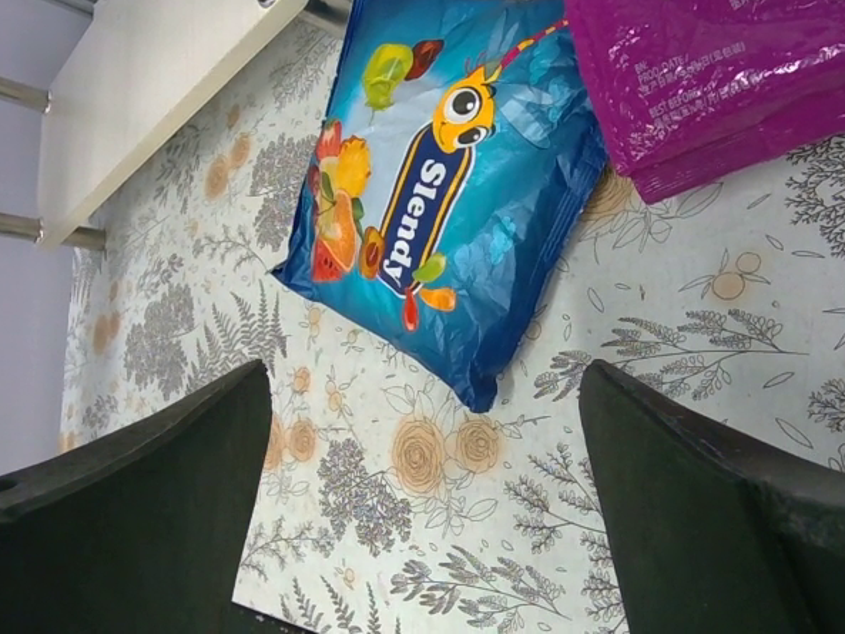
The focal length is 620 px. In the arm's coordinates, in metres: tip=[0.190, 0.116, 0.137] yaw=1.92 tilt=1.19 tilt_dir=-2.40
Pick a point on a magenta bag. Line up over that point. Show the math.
Magenta bag: at (792, 46)
Where the gripper would land: (662, 383)
Offset right in the image ≈ 0.070 m
Offset up in the image ≈ 0.090 m
Image right, in the arm's axes = (cos(yaw), sin(yaw)) = (cos(1.92), sin(1.92)) = (-0.342, 0.940)
Image up, in the arm's axes = (-sin(yaw), cos(yaw)) = (-0.940, -0.342)
Move = offset right × image right + offset up × image up = 0.070 × (-0.342, 0.940) + 0.090 × (-0.940, -0.342) = (-0.109, 0.035) m
Goal = tip + move = (0.190, 0.116) + (-0.109, 0.035) = (0.081, 0.151) m
Distance to move = √((-0.109)² + 0.035²) = 0.114 m
Lined up already (within 0.02 m)? 0.114 ≥ 0.02, so no
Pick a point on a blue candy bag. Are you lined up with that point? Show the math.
Blue candy bag: at (458, 164)
Where the gripper would land: (662, 383)
Offset right in the image ≈ -0.072 m
Offset up in the image ≈ 0.100 m
Image right, in the arm's axes = (cos(yaw), sin(yaw)) = (cos(1.92), sin(1.92)) = (-0.342, 0.940)
Image up, in the arm's axes = (-sin(yaw), cos(yaw)) = (-0.940, -0.342)
Move = offset right × image right + offset up × image up = -0.072 × (-0.342, 0.940) + 0.100 × (-0.940, -0.342) = (-0.069, -0.102) m
Goal = tip + move = (0.190, 0.116) + (-0.069, -0.102) = (0.121, 0.014) m
Distance to move = √((-0.069)² + (-0.102)²) = 0.123 m
Lined up (within 0.02 m)? 0.123 ≥ 0.02, so no
